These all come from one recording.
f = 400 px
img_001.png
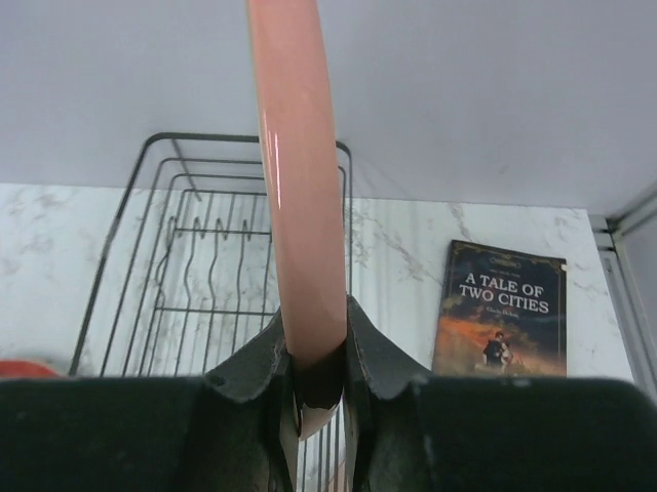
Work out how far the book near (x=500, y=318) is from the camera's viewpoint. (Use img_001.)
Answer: ~48.8cm
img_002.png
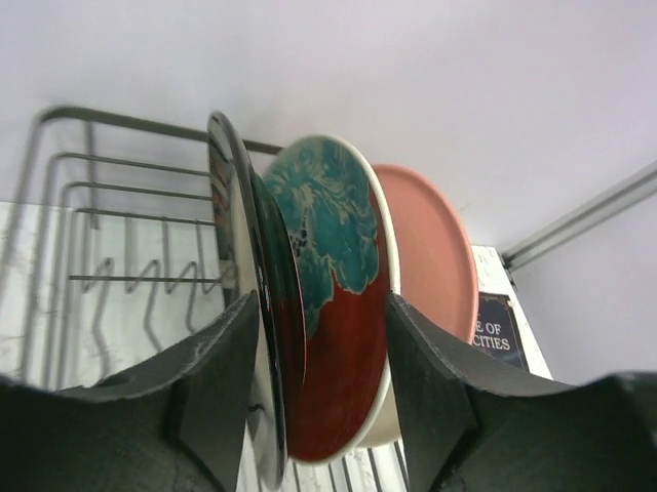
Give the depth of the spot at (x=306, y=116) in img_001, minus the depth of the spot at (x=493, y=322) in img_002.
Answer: -43.4cm
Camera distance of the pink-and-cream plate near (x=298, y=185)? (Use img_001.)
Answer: ~8.3cm
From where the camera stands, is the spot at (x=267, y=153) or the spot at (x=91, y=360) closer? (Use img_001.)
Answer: the spot at (x=267, y=153)
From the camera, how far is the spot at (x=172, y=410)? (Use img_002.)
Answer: ~6.6cm
